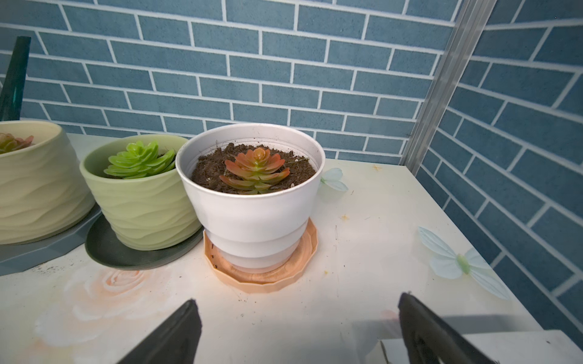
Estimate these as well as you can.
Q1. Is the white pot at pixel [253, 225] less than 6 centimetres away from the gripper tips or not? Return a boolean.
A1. False

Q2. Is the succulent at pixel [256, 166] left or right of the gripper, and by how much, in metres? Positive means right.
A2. -0.038

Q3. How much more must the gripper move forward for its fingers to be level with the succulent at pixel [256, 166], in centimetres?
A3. 12.0

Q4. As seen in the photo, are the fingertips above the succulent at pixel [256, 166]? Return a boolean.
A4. False

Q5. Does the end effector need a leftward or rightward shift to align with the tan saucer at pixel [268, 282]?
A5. left

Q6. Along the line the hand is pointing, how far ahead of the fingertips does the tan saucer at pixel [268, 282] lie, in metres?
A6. 0.091

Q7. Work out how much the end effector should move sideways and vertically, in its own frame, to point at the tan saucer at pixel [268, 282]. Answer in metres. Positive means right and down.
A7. (-0.029, 0.093)

